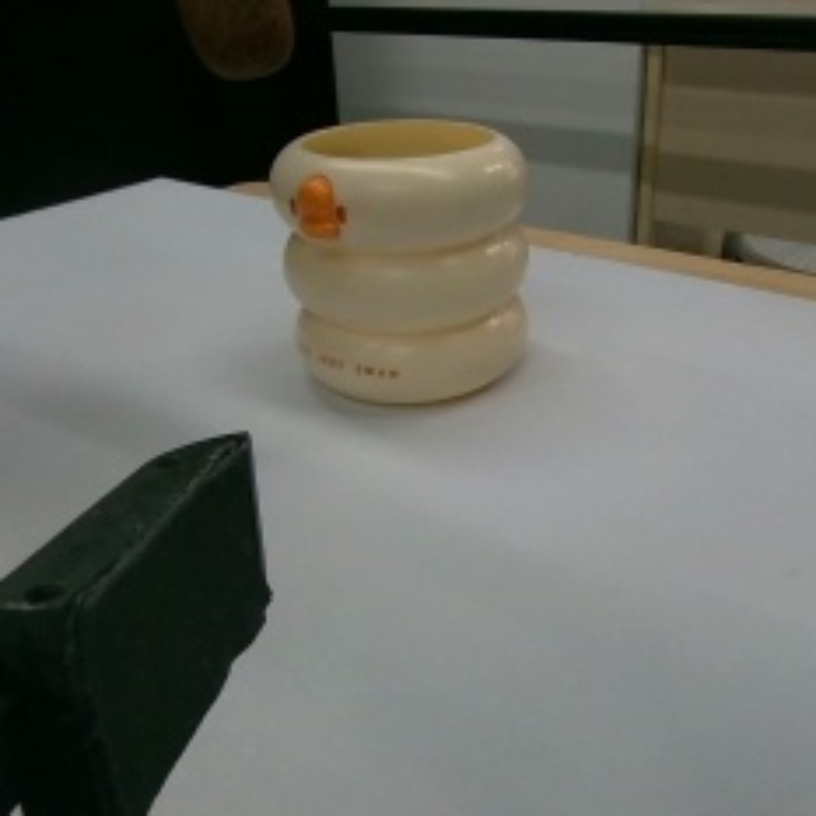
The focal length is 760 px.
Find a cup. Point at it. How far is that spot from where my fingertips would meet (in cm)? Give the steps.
Where the fingertips would meet: at (577, 463), depth ≈ 11.2 cm
Cup: at (397, 190), depth ≈ 26.9 cm
Ahead = object depth − fingertip depth = 26.9 − 11.2 = 15.7 cm
Right of the fingertips ≈ -5.1 cm
Down from the fingertips ≈ -8.7 cm
Distance = √(ahead² + right² + down²) = √(15.7² + (-5.1)² + (-8.7)²) = 18.7 cm
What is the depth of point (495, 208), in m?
0.290
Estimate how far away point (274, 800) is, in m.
0.170
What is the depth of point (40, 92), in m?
0.960
